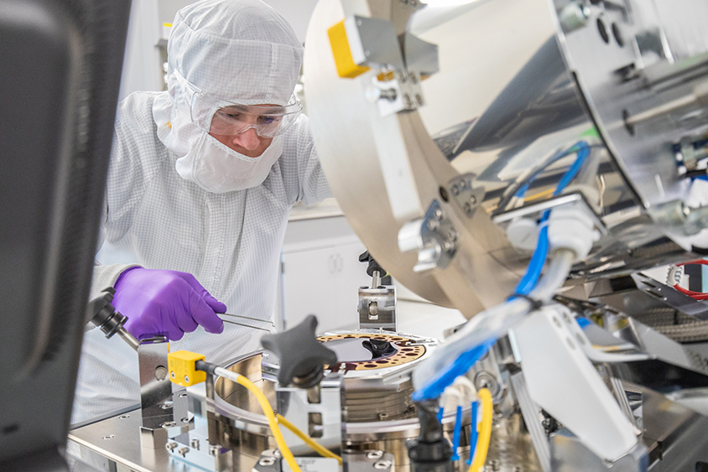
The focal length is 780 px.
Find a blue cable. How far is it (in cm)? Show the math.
Pixel: (519, 289)
Edge pixels: (436, 397), (590, 148)
Size in pixels = √((590 - 436)² + (397 - 148)²) = 293 px
Physical size ≈ 33.9 cm
Distance = focal length · physical size / size in pixels = 780 · 33.9 / 293 = 90.2 cm
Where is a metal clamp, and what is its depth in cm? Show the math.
Pixel: (430, 239)
Edge pixels: (429, 270), (432, 201)
Size in pixels = √((432 - 429)² + (270 - 201)²) = 69 px
Physical size ≈ 8.1 cm
Distance = focal length · physical size / size in pixels = 780 · 8.1 / 69 = 91.6 cm
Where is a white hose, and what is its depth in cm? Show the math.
Pixel: (494, 320)
Edge pixels: (413, 381), (575, 258)
Size in pixels = √((575 - 413)² + (381 - 258)²) = 203 px
Physical size ≈ 22.4 cm
Distance = focal length · physical size / size in pixels = 780 · 22.4 / 203 = 86.1 cm
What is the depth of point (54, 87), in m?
0.63
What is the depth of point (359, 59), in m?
0.91
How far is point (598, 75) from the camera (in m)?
0.89
